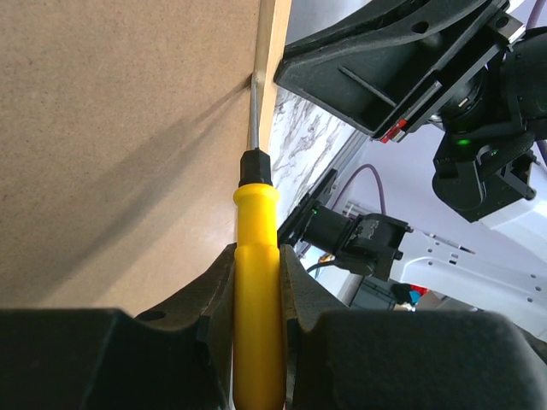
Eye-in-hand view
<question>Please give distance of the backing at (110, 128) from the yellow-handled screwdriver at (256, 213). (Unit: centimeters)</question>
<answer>5.7 cm</answer>
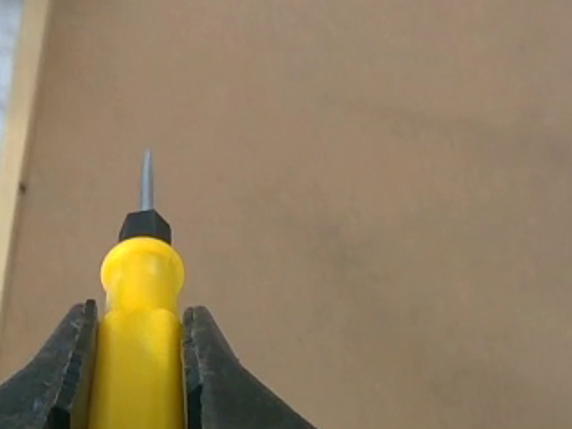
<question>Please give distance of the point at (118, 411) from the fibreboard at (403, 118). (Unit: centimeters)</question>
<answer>23.7 cm</answer>
